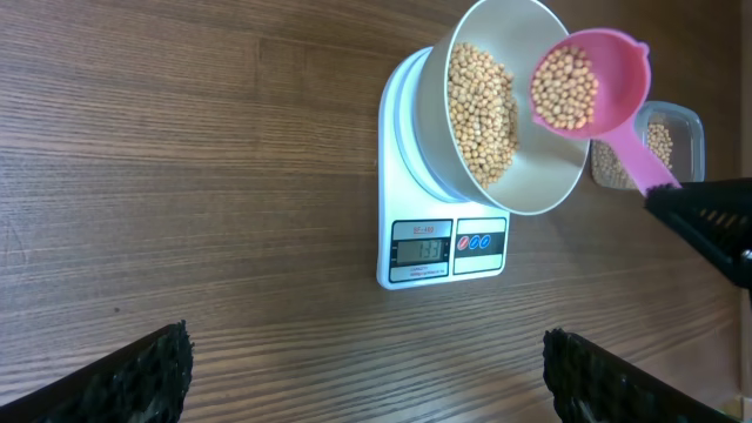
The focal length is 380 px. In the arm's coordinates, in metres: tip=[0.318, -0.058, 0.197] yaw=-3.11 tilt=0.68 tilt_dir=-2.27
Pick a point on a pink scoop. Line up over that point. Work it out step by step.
Pink scoop: at (617, 54)
Spot straight below the gripper: (238, 264)
Offset right in the picture ≈ 0.203 m
Offset up in the picture ≈ 0.142 m
Picture right, in the arm's axes = (cos(yaw), sin(yaw)) = (cos(-3.11), sin(-3.11)) = (-1.000, -0.032)
Picture up, in the arm's axes = (-sin(yaw), cos(yaw)) = (0.032, -1.000)
Move = offset right * picture right + offset up * picture up = 0.203 * (-1.000, -0.032) + 0.142 * (0.032, -1.000) = (-0.198, -0.148) m
Target = tip + move = (0.318, -0.058) + (-0.198, -0.148) = (0.120, -0.206) m
Distance to move = sqrt((-0.198)^2 + (-0.148)^2) = 0.247 m
Lined up before moving (within 0.02 m)? 0.247 >= 0.02, so no
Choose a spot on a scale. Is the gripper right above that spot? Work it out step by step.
Scale: at (442, 233)
Spot straight below the gripper: (238, 264)
Offset right in the picture ≈ 0.175 m
Offset up in the picture ≈ 0.023 m
Picture right, in the arm's axes = (cos(yaw), sin(yaw)) = (cos(-3.11), sin(-3.11)) = (-1.000, -0.032)
Picture up, in the arm's axes = (-sin(yaw), cos(yaw)) = (0.032, -1.000)
Move = offset right * picture right + offset up * picture up = 0.175 * (-1.000, -0.032) + 0.023 * (0.032, -1.000) = (-0.174, -0.029) m
Target = tip + move = (0.318, -0.058) + (-0.174, -0.029) = (0.144, -0.087) m
Distance to move = sqrt((-0.174)^2 + (-0.029)^2) = 0.176 m
Lined up (within 0.02 m)? 0.176 >= 0.02, so no
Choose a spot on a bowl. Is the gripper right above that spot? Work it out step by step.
Bowl: at (512, 28)
Spot straight below the gripper: (238, 264)
Offset right in the picture ≈ 0.201 m
Offset up in the picture ≈ 0.196 m
Picture right, in the arm's axes = (cos(yaw), sin(yaw)) = (cos(-3.11), sin(-3.11)) = (-1.000, -0.032)
Picture up, in the arm's axes = (-sin(yaw), cos(yaw)) = (0.032, -1.000)
Move = offset right * picture right + offset up * picture up = 0.201 * (-1.000, -0.032) + 0.196 * (0.032, -1.000) = (-0.195, -0.202) m
Target = tip + move = (0.318, -0.058) + (-0.195, -0.202) = (0.123, -0.260) m
Distance to move = sqrt((-0.195)^2 + (-0.202)^2) = 0.281 m
Lined up (within 0.02 m)? 0.281 >= 0.02, so no
